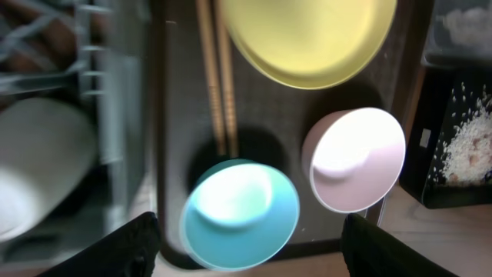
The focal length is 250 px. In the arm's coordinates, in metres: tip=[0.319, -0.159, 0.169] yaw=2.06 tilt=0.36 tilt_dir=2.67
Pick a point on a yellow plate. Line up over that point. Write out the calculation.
Yellow plate: pixel (308, 41)
Spot straight below the gripper: (197, 131)
Error right in the picture ≈ 0.118 m
Error up in the picture ≈ 0.091 m
Picture right, in the arm's axes = (cos(yaw), sin(yaw)) = (cos(2.06), sin(2.06)) = (-0.470, 0.883)
Picture up, in the arm's axes = (-sin(yaw), cos(yaw)) = (-0.883, -0.470)
Move = error right × picture right + error up × picture up = 0.118 × (-0.470, 0.883) + 0.091 × (-0.883, -0.470) = (-0.136, 0.061) m
New position = tip + move = (0.319, -0.159) + (-0.136, 0.061) = (0.183, -0.098) m
Length of the move = √((-0.136)² + 0.061²) = 0.149 m
Lined up before the move (within 0.02 m)? 0.149 ≥ 0.02, so no
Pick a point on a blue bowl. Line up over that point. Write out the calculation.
Blue bowl: pixel (229, 249)
Spot straight below the gripper: (197, 131)
Error right in the picture ≈ 0.028 m
Error up in the picture ≈ -0.131 m
Picture right, in the arm's axes = (cos(yaw), sin(yaw)) = (cos(2.06), sin(2.06)) = (-0.470, 0.883)
Picture up, in the arm's axes = (-sin(yaw), cos(yaw)) = (-0.883, -0.470)
Move = error right × picture right + error up × picture up = 0.028 × (-0.470, 0.883) + (-0.131) × (-0.883, -0.470) = (0.103, 0.086) m
New position = tip + move = (0.319, -0.159) + (0.103, 0.086) = (0.422, -0.073) m
Length of the move = √(0.103² + 0.086²) = 0.134 m
Lined up before the move (within 0.02 m)? 0.134 ≥ 0.02, so no
